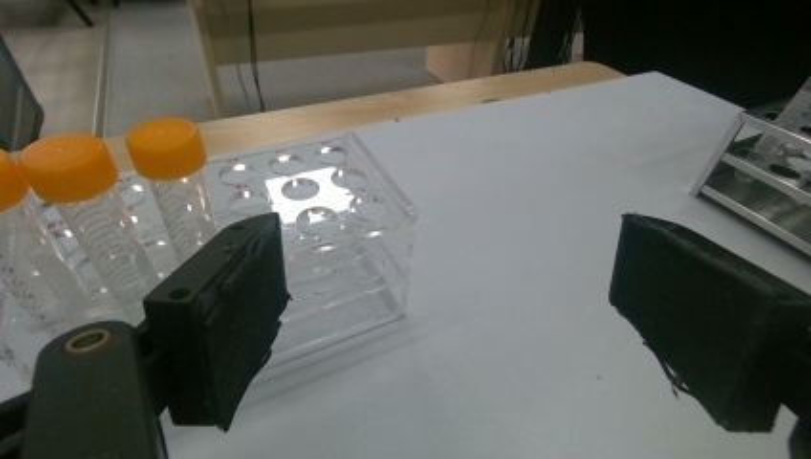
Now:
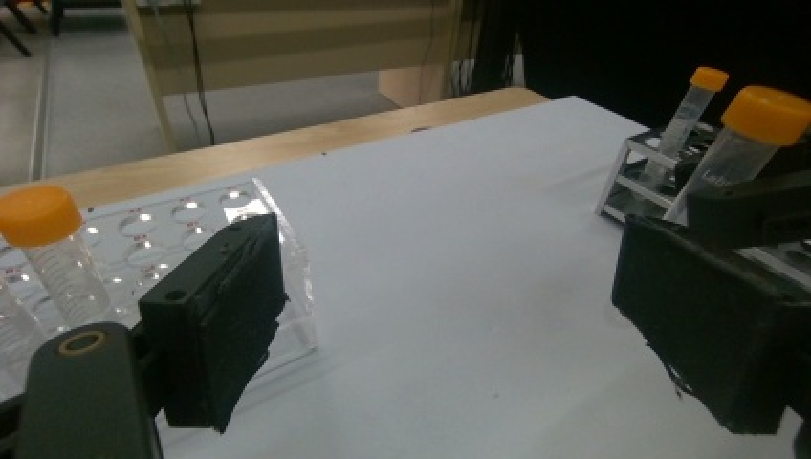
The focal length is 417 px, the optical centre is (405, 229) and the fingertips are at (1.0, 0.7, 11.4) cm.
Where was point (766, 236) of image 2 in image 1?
out of view
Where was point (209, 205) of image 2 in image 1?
[304, 159]
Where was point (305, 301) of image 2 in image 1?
[403, 264]
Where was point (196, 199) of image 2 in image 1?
[290, 152]
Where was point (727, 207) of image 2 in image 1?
out of view
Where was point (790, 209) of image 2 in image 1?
out of view
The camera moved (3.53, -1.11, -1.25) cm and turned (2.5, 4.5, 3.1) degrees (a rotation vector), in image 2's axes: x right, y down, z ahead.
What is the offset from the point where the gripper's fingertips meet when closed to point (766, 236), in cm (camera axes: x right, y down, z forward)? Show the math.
Match in image 1: out of view, so can't triangulate
Depth ≈ 13.4 cm
Right of the camera = (x - centre x) * depth / focal length = (766 - 405) * 13.4 / 417 = 11.6 cm
Down from the camera = (y - centre y) * depth / focal length = (236 - 229) * 13.4 / 417 = 0.2 cm
From the fingertips = (right, down, depth) - fingertips = (11.6, 0.2, 13.4) - (1.0, 0.7, 11.4) = (10.6, -0.5, 2.0) cm
Would closing now pinch that exact spot? no
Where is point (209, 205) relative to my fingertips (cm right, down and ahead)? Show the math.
Match in image 1: (304, 159)
Lens distortion: small
Corrected for the turn = (304, 159) rotated by (-2.5, -4.5, -3.1) degrees = (266, 183)
Shift in x = 266 - 209 = 57 px
Pixels from centre = 266 - 405 = -139 px
Depth = (focal length * move right - pixels from centre * move ahead) / shift = (417 * 3.53 - (-139) * (-1.25)) / 57 = (1472.01 - 173.75) / 57 = 1298.26 / 57 = 22.8 cm
Right of the camera = (x - centre x) * depth / focal length = (209 - 405) * 22.8 / 417 = -10.7 cm
Down from the camera = (y - centre y) * depth / focal length = (205 - 229) * 22.8 / 417 = -1.3 cm
From the fingertips = (right, down, depth) - fingertips = (-10.7, -1.3, 22.8) - (1.0, 0.7, 11.4) = (-11.7, -2.0, 11.4) cm
Would closing now pinch that exact spot? no
